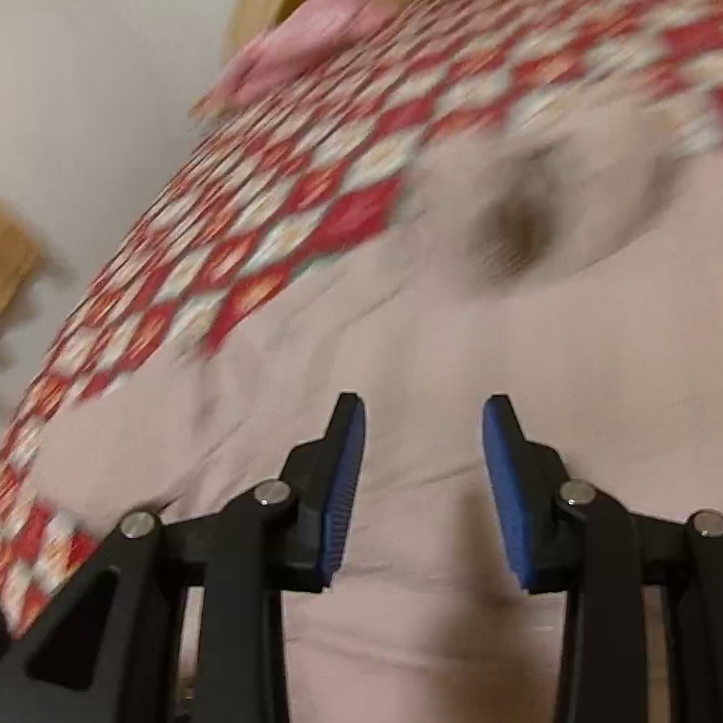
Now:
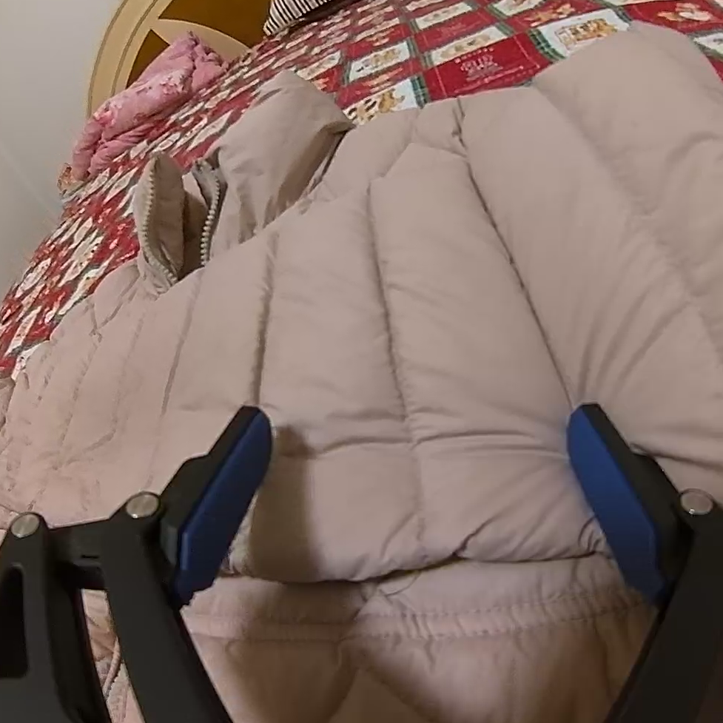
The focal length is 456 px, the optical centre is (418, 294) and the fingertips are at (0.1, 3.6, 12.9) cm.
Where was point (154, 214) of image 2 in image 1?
[485, 214]
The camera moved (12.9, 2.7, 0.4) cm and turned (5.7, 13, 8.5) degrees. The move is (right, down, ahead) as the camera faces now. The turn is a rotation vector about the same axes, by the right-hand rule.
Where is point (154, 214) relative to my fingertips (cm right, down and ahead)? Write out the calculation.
In image 1: (485, 214)
Lens distortion: too large to triangulate
Estimated depth: about 23.7 cm
Right of the camera: about -15.8 cm
Down from the camera: about -4.8 cm
Offset = (right, down, depth) - fingertips = (-15.8, -4.8, 23.7) - (0.1, 3.6, 12.9) = (-15.9, -8.4, 10.8) cm
Between the fingers? no
